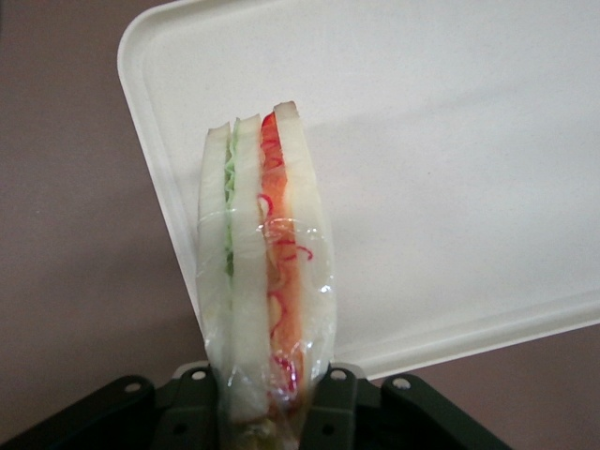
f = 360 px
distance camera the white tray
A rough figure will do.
24 cm
